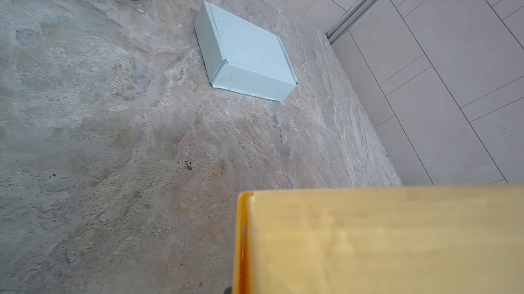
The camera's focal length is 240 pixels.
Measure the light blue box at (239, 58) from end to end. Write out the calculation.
Physical span ≈ 16.9 cm
Edges: (197, 37), (296, 86)
Span in pixels = √((296 - 197)² + (86 - 37)²) = 110 px
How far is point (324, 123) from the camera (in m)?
0.496
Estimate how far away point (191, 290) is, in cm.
20.8
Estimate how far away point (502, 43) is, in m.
0.526
